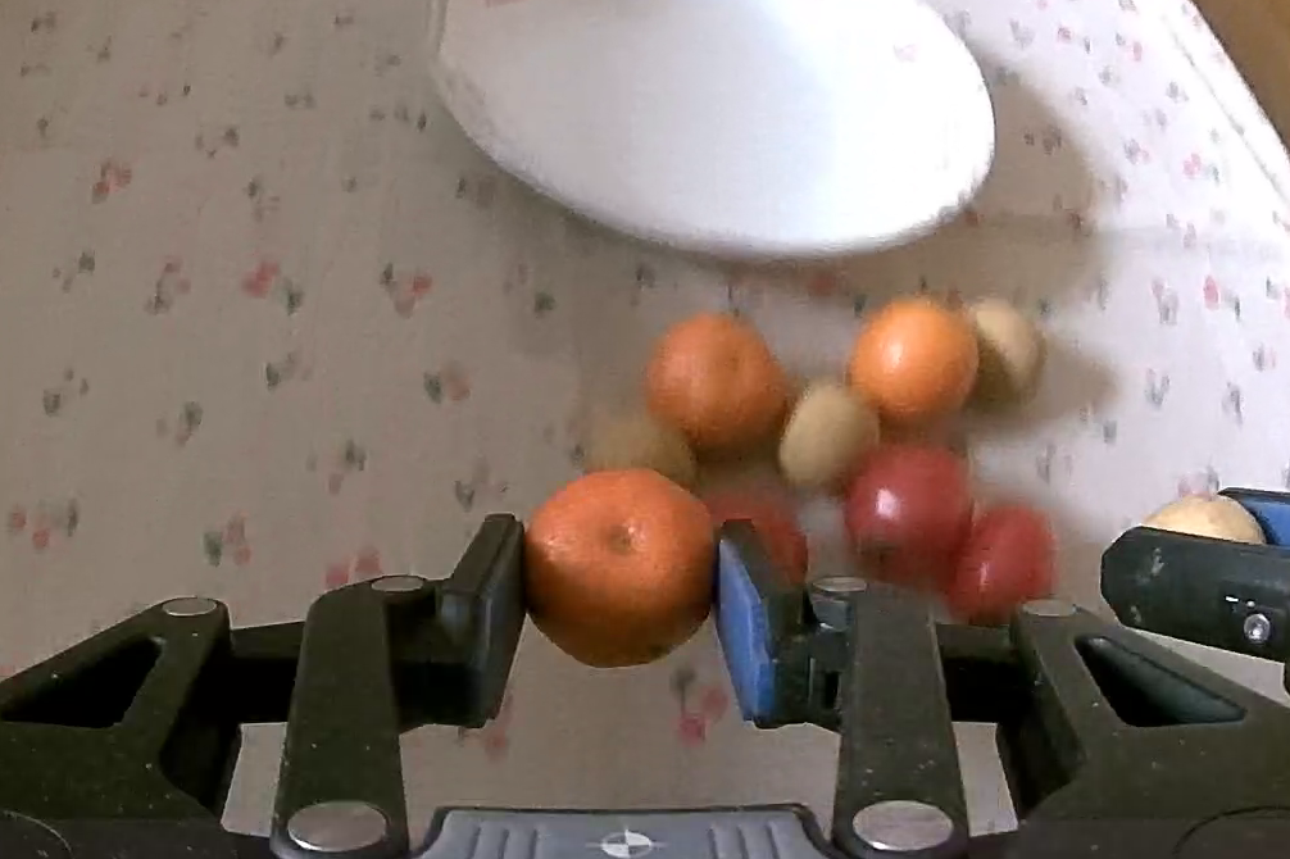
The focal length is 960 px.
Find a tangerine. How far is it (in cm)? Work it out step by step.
Position in the image: (621, 564)
Endpoints: (619, 469), (619, 666)
Size in the image = 666 − 469 = 197 px
Actual size ≈ 3.1 cm
Distance = focal length × actual size ÷ size in the image = 960 × 3.1 ÷ 197 = 15.1 cm
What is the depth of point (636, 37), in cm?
33.5
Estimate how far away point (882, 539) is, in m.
0.214
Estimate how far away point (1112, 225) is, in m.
0.322
